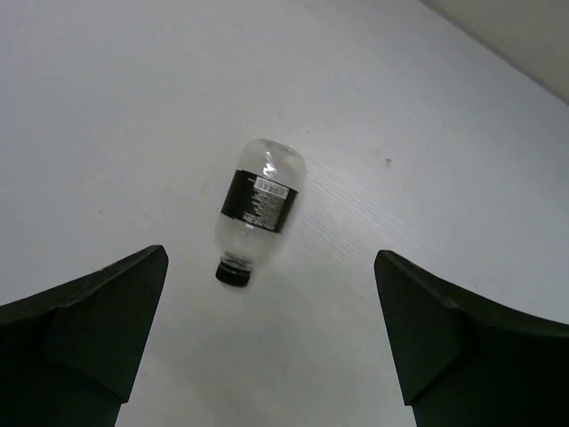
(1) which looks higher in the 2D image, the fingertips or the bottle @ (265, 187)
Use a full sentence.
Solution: The bottle @ (265, 187) is higher in the 2D image.
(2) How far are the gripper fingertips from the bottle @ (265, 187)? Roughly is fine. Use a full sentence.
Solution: The distance from the fingertips to the bottle @ (265, 187) is 17 cm.
